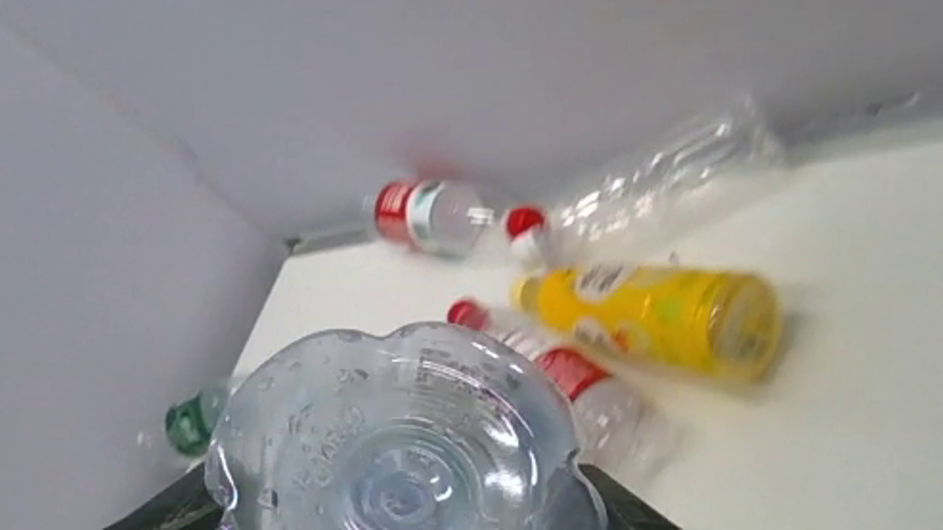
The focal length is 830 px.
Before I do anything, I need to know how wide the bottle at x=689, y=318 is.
Roughly 0.057 meters
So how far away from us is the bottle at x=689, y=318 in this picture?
Roughly 0.490 meters
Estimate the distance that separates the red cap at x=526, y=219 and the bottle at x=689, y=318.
Roughly 0.227 meters
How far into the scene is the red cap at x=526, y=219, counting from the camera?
Roughly 0.684 meters
